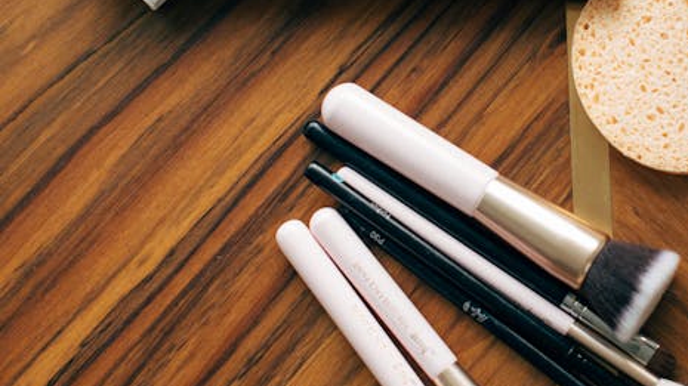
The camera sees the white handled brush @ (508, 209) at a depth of 63.6 cm.
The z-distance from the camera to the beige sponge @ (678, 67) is 64.7 cm.
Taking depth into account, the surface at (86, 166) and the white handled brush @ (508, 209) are 17.1 cm apart.
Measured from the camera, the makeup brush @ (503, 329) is 63.7 cm away.
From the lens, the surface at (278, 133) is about 66.1 cm away.
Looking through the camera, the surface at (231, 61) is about 66.5 cm away.
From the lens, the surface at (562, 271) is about 63.5 cm away.
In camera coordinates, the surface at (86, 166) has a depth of 66.2 cm.
